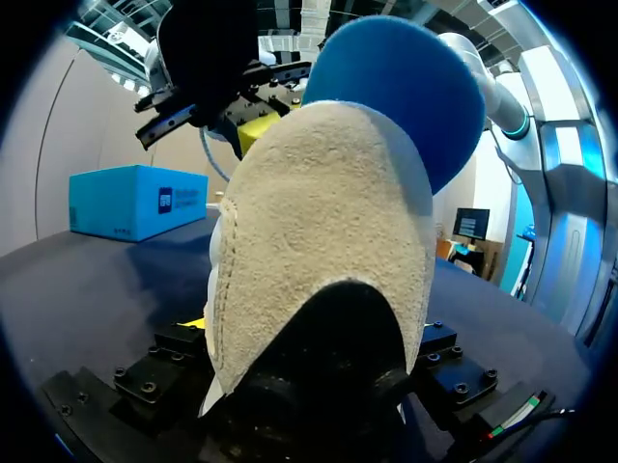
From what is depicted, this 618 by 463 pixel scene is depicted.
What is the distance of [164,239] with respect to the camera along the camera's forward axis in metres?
0.32

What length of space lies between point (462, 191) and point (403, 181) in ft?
9.66

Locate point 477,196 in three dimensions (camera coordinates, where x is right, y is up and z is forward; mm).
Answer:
(2450, 574, 2143)

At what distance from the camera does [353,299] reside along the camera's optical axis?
0.05 m

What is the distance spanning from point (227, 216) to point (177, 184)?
45.9 cm

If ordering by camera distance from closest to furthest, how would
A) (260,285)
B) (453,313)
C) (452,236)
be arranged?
(260,285), (453,313), (452,236)

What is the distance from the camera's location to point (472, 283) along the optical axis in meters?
0.26

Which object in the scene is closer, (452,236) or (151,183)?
(151,183)

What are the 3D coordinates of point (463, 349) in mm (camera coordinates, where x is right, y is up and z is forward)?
(129, -94, 112)

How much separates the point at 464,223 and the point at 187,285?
2753 millimetres

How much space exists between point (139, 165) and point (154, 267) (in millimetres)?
194

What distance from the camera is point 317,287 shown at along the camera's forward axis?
0.06 m

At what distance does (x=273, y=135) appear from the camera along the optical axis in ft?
0.20

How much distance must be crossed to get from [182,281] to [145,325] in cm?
8.7

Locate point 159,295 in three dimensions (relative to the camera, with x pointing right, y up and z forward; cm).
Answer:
(-14.1, -5.7, 15.2)

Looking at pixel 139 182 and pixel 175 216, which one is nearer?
pixel 139 182

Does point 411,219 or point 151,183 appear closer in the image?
point 411,219

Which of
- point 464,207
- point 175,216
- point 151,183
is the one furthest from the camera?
point 464,207

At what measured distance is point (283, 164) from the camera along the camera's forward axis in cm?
6.1

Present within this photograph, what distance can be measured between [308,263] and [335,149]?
3.6 cm

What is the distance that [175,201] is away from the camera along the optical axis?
408 millimetres

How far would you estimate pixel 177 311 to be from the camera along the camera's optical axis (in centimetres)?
13.9

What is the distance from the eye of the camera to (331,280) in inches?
2.21
